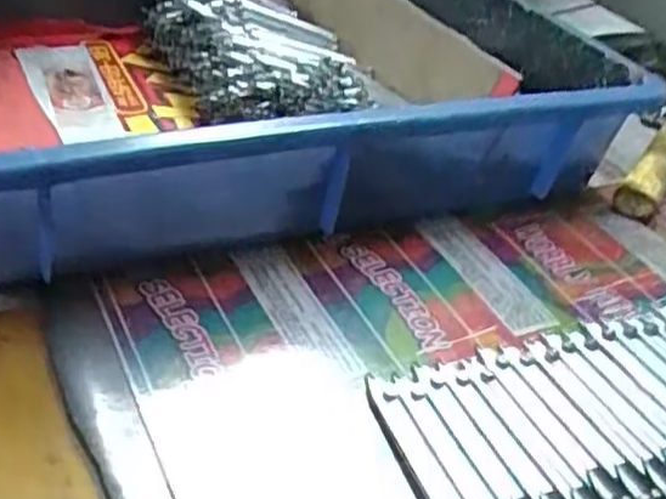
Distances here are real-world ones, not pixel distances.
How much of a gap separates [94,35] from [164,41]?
0.169 ft

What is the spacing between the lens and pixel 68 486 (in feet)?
0.94

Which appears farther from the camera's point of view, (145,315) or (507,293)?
(507,293)

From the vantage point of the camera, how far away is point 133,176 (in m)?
0.33

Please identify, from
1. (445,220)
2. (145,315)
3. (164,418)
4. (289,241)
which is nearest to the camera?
(164,418)

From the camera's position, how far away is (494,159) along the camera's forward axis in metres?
0.45

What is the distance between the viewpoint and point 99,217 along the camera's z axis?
34.5 cm

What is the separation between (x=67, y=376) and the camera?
0.32 metres

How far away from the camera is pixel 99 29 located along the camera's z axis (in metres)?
0.55

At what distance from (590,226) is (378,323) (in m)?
0.18

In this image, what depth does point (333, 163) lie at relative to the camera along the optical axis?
39.4 centimetres

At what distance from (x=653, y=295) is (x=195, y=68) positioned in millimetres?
300

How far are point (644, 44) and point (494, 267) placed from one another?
0.32 meters

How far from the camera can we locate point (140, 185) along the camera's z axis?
13.34 inches

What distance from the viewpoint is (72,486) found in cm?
28.6

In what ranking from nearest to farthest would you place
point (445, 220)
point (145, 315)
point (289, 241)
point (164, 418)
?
point (164, 418)
point (145, 315)
point (289, 241)
point (445, 220)

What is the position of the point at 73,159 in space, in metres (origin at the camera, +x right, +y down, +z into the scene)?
(-0.106, -0.037, 0.315)

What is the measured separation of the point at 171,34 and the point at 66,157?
266mm

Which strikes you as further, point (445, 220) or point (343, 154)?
point (445, 220)

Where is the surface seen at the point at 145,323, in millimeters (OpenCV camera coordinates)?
(-87, 35, 363)

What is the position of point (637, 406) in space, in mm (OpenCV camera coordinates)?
(133, 69, 375)

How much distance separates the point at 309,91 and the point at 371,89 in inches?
1.29

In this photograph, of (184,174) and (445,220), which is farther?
(445,220)
